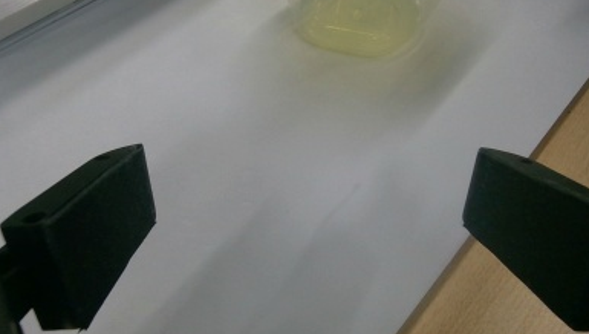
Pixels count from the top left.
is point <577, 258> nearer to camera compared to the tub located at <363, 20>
Yes.
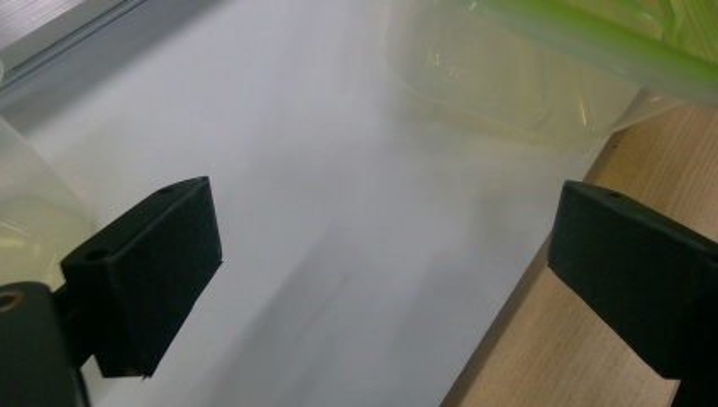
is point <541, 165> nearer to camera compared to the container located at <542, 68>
Yes.
